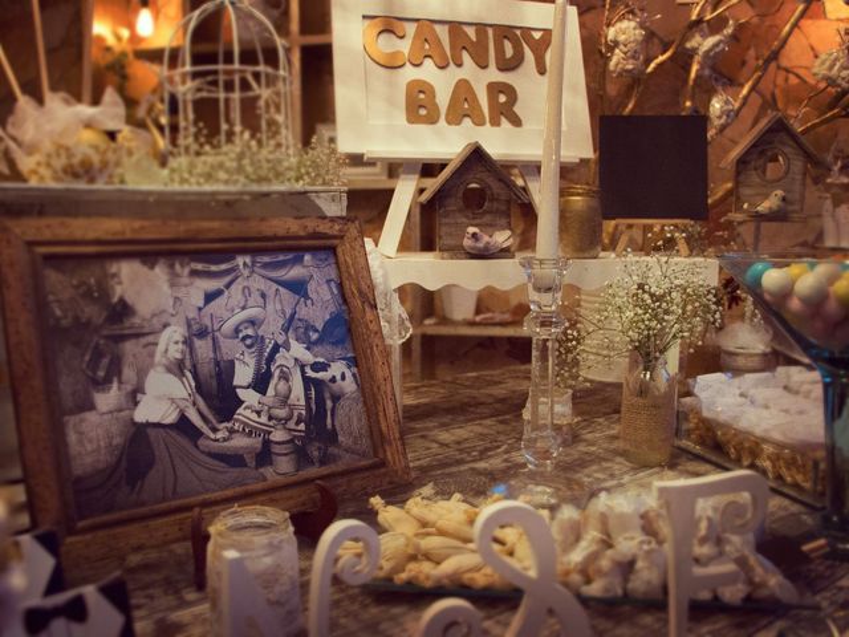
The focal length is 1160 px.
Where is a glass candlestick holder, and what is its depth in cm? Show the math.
Position in the image: (544, 360)
Endpoints: (541, 469), (544, 259)
Size in the image = √((544 - 541)² + (469 - 259)²) = 210 px
True size ≈ 26.1 cm
Depth = focal length × true size / size in the image = 1160 × 26.1 / 210 = 144.2 cm
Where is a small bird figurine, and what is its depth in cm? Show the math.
Position in the image: (486, 242)
Endpoints: (463, 243), (512, 239)
Size in the image = √((512 - 463)² + (243 - 239)²) = 49 px
True size ≈ 7.1 cm
Depth = focal length × true size / size in the image = 1160 × 7.1 / 49 = 168.1 cm
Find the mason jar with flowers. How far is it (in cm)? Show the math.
Position in the image: (649, 343)
Endpoints: (641, 465), (665, 258)
Size in the image = √((665 - 641)² + (465 - 258)²) = 208 px
True size ≈ 27.2 cm
Depth = focal length × true size / size in the image = 1160 × 27.2 / 208 = 151.7 cm
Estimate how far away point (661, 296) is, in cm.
153.6
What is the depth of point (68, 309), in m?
1.17
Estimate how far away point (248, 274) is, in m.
1.29
